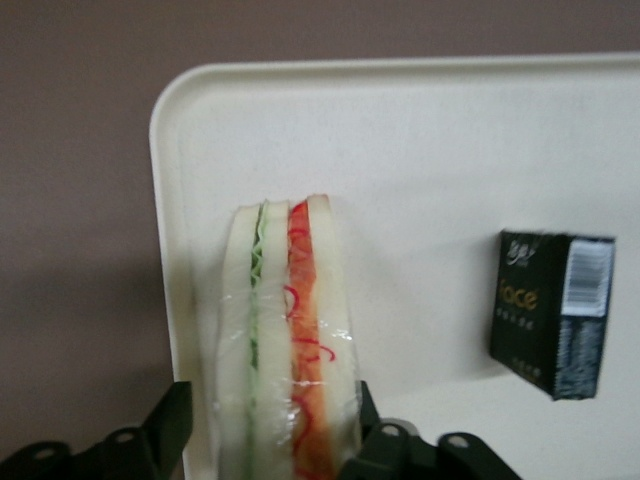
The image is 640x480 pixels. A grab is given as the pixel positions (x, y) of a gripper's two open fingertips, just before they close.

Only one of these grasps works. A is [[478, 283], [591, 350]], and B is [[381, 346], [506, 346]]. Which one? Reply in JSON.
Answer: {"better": "A", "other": "finger_hits_object"}

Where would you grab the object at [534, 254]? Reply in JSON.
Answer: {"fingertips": [[531, 391], [551, 219]]}

